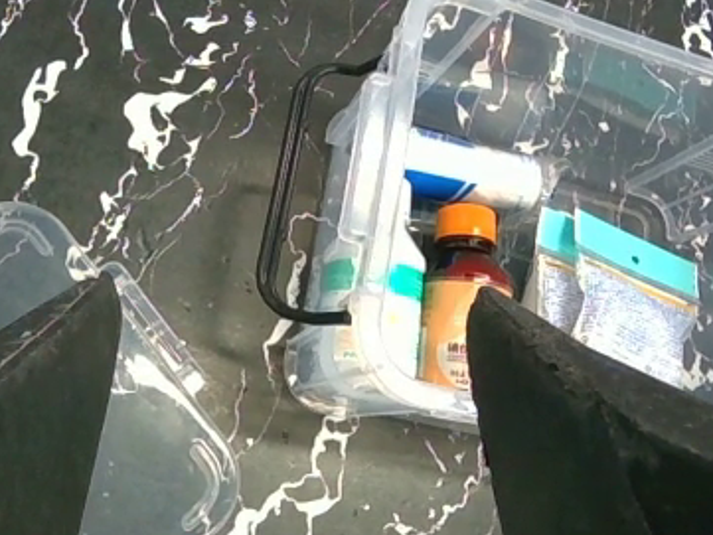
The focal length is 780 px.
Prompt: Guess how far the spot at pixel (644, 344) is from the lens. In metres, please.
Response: 0.372

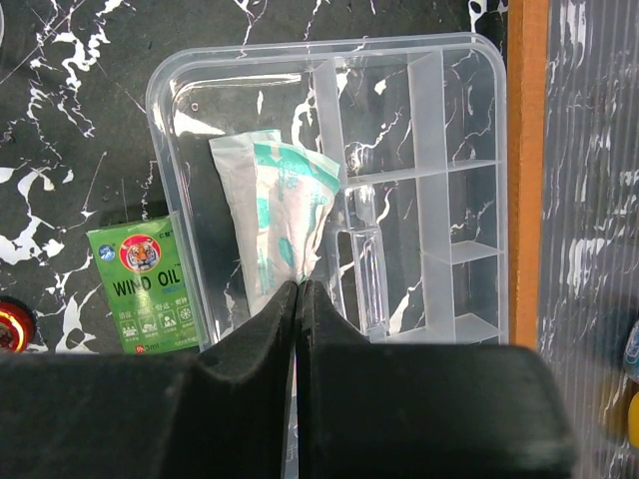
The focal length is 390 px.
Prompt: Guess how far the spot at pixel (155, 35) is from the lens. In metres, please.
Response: 0.158

